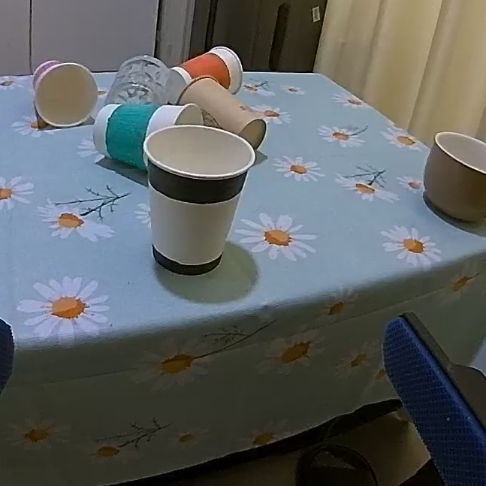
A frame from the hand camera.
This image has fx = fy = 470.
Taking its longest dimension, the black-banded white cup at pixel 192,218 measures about 10.8 cm.
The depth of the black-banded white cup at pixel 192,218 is 30.5 cm.
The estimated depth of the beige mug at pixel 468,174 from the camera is 40.7 cm.
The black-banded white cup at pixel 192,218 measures 5.8 cm across.
